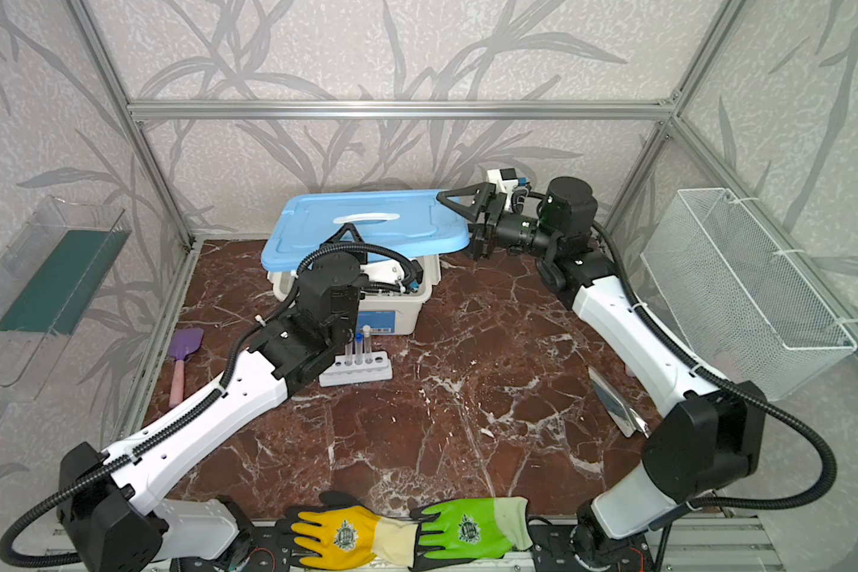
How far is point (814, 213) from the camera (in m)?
0.693
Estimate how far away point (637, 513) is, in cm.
57.5
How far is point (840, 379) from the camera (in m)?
0.654
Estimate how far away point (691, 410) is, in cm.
43.5
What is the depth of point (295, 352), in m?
0.515
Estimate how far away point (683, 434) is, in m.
0.443
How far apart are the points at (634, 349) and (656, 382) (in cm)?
4.3
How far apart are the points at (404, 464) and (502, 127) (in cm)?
78.4
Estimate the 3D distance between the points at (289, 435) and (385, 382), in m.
0.229
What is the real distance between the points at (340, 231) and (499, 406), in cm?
53.2
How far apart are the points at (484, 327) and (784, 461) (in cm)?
56.8
